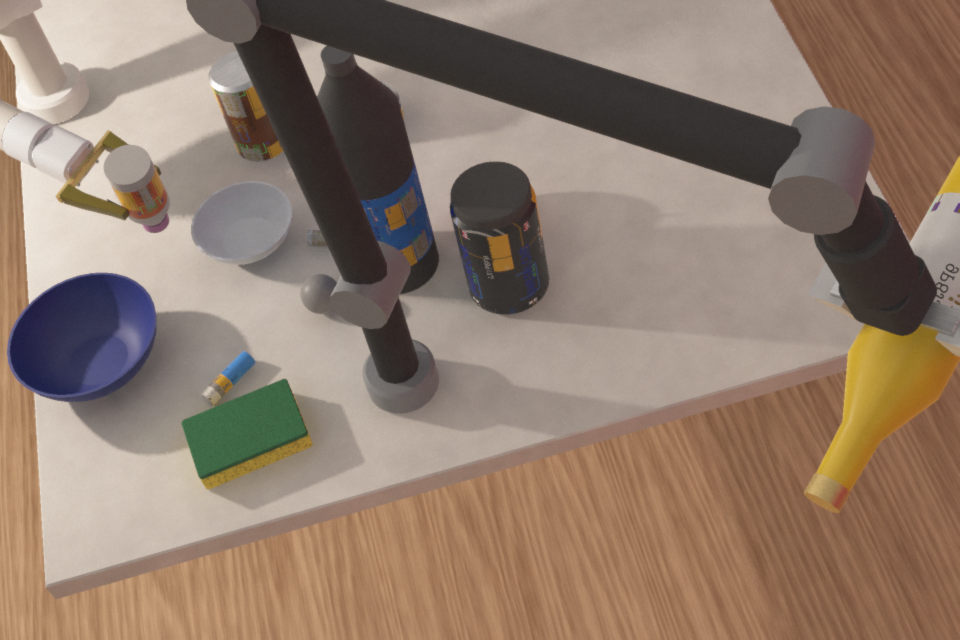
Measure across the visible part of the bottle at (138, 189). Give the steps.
True span ~ 4.7 cm
Edge pixels: (119, 199), (160, 179)
Span in the image = sqrt((160 - 119)**2 + (199 - 179)**2) = 46 px
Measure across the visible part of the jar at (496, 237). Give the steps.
True span ~ 8.4 cm
Edge pixels: (458, 244), (541, 231)
Span in the image = sqrt((541 - 458)**2 + (244 - 231)**2) = 84 px
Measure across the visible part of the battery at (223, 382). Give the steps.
True span ~ 6.7 cm
Edge pixels: (205, 401), (250, 356)
Span in the image = sqrt((250 - 205)**2 + (401 - 356)**2) = 64 px
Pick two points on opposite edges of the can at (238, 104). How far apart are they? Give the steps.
True span ~ 12.9 cm
Edge pixels: (218, 60), (264, 160)
Span in the image = sqrt((264 - 218)**2 + (160 - 60)**2) = 110 px
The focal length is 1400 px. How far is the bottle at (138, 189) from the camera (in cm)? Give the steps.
Distance from the camera = focal length * true span / span in the image = 1400 * 4.7 / 46 = 143.0 cm
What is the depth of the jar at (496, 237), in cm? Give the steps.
Distance from the camera = focal length * true span / span in the image = 1400 * 8.4 / 84 = 140.0 cm
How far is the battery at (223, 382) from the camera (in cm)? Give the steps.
Distance from the camera = focal length * true span / span in the image = 1400 * 6.7 / 64 = 146.6 cm
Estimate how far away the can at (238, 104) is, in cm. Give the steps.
Distance from the camera = focal length * true span / span in the image = 1400 * 12.9 / 110 = 164.2 cm
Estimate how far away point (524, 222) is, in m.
1.370
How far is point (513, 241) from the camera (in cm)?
137.8
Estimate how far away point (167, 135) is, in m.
1.709
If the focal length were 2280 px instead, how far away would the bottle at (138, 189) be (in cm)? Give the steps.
Distance from the camera = focal length * true span / span in the image = 2280 * 4.7 / 46 = 233.0 cm
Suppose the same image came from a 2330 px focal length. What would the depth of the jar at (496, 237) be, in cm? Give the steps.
Distance from the camera = focal length * true span / span in the image = 2330 * 8.4 / 84 = 233.0 cm
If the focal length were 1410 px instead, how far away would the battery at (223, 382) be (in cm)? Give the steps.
Distance from the camera = focal length * true span / span in the image = 1410 * 6.7 / 64 = 147.6 cm
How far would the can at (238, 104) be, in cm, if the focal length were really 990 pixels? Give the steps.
Distance from the camera = focal length * true span / span in the image = 990 * 12.9 / 110 = 116.1 cm
